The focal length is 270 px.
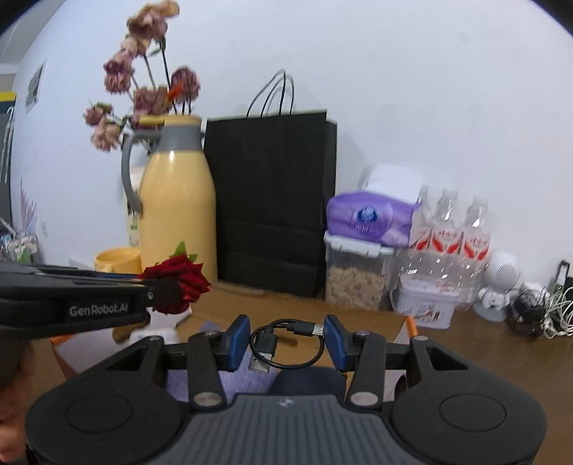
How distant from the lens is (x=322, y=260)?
0.456 meters

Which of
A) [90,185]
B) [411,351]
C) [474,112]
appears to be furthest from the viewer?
[90,185]

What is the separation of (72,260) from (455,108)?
152.9 centimetres

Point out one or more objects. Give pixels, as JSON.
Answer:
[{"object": "coiled black USB cable", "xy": [283, 343]}]

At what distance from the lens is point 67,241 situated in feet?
3.180

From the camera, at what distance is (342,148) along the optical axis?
1.589 feet

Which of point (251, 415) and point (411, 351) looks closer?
point (251, 415)

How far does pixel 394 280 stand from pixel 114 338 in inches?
16.78

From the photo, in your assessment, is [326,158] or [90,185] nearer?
[326,158]

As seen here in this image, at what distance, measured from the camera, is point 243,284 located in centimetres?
51.1

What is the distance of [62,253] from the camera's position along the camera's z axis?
3.367ft

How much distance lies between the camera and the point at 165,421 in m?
0.045

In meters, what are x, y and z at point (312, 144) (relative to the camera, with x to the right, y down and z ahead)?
(0.040, -0.179, 0.391)

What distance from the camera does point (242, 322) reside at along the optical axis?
0.402ft

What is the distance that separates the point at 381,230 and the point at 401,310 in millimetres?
136

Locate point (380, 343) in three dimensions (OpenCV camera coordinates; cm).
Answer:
(3.3, 3.0, 8.8)

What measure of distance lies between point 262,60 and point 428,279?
0.573 metres

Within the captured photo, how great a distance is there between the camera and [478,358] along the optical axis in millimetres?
296
